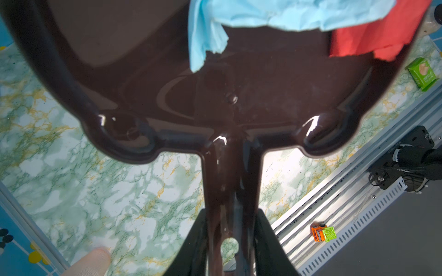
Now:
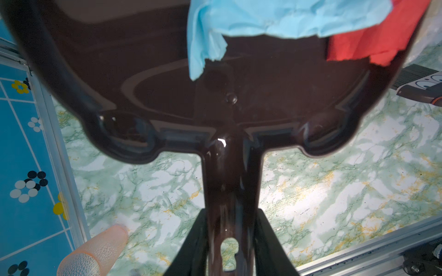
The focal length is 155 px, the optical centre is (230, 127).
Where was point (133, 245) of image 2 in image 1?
[118, 260]
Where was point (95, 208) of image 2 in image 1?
[67, 242]
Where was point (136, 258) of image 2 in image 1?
[125, 271]
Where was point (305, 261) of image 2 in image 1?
[283, 212]
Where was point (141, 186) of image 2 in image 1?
[105, 204]
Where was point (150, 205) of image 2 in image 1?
[121, 218]
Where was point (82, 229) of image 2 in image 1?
[64, 266]
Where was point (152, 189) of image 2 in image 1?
[117, 202]
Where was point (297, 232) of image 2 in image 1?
[268, 189]
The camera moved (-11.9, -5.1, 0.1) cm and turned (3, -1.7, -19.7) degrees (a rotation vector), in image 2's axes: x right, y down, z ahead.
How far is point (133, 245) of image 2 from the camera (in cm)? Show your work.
Match in image 1: (118, 260)
Lens distortion: small, but non-square pixels can throw off triangulation
Depth by eye ≈ 37.2 cm
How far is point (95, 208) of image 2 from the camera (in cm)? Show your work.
Match in image 1: (67, 242)
Lens distortion: small, but non-square pixels can throw off triangulation
Depth by eye ≈ 36.9 cm
